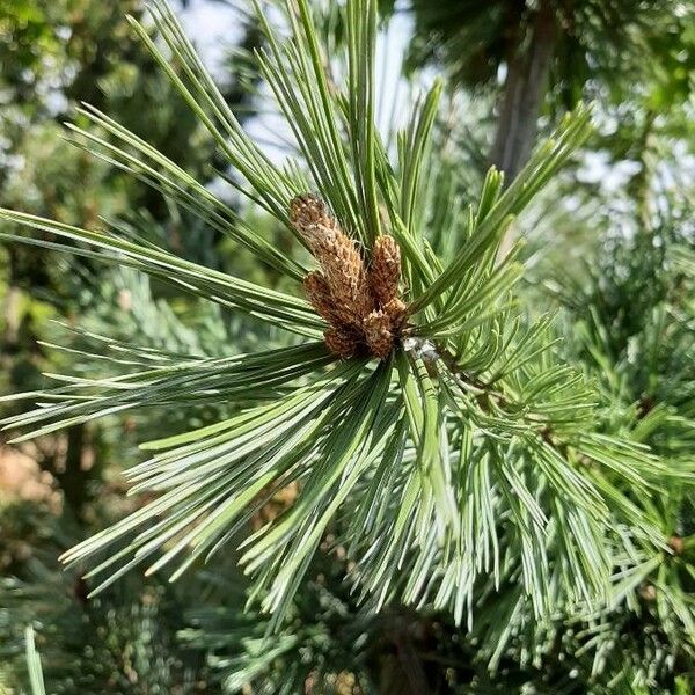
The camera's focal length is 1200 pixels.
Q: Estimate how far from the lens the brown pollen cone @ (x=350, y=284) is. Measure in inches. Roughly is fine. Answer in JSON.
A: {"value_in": 9}
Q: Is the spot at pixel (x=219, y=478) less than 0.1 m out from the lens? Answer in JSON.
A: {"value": false}
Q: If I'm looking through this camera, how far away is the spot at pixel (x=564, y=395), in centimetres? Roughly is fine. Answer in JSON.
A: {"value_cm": 26}
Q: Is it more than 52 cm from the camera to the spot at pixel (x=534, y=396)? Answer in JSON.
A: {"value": false}
